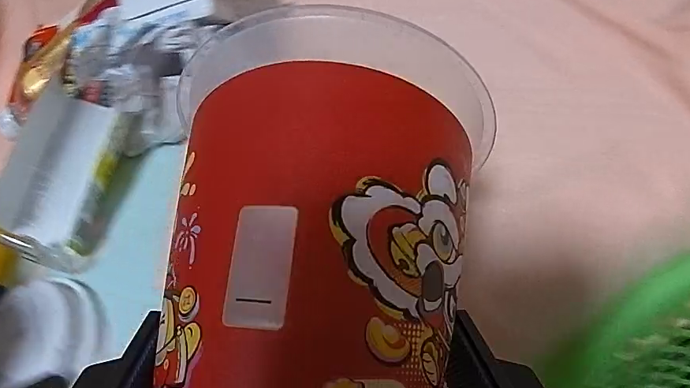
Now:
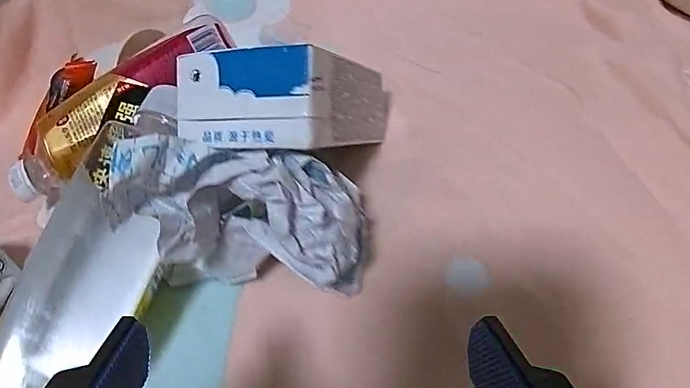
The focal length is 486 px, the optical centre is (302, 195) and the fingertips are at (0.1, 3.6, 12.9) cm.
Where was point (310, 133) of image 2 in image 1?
[212, 5]
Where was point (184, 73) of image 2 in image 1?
out of view
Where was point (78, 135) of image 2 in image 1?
[50, 71]
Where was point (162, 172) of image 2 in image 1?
[111, 45]
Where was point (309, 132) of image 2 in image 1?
[211, 4]
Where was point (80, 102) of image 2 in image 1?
[49, 49]
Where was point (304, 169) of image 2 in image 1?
[211, 31]
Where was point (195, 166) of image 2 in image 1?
[134, 35]
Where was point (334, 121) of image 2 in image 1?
[234, 4]
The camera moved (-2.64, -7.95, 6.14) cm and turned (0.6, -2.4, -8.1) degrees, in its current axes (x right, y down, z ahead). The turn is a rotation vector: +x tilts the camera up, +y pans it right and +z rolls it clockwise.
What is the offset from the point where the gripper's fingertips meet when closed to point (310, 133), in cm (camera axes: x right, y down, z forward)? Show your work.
Match in image 1: (212, 5)
Lens distortion: too large to triangulate
Estimated depth ≈ 18.1 cm
Right of the camera = (x - centre x) · depth / focal length = (310 - 302) · 18.1 / 486 = 0.3 cm
Down from the camera = (y - centre y) · depth / focal length = (133 - 195) · 18.1 / 486 = -2.3 cm
From the fingertips = (right, down, depth) - fingertips = (0.3, -2.3, 18.1) - (0.1, 3.6, 12.9) = (0.2, -5.9, 5.2) cm
Would the fingertips close on that exact spot? no
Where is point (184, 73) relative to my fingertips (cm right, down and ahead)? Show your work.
Match in image 1: out of view, so can't triangulate
Estimated depth ≈ 20.0 cm
Right of the camera ≈ -5.1 cm
Down from the camera ≈ -5.2 cm
From the fingertips = (right, down, depth) - fingertips = (-5.1, -5.2, 20.0) - (0.1, 3.6, 12.9) = (-5.2, -8.8, 7.1) cm
Would the fingertips close on that exact spot? no
